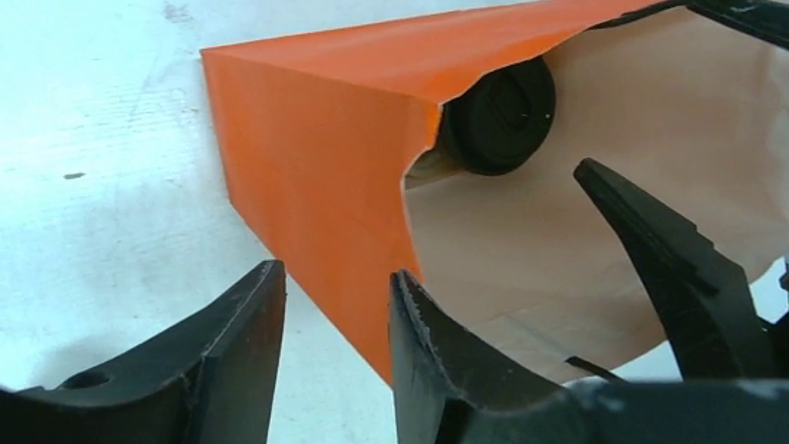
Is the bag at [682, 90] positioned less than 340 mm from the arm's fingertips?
Yes.
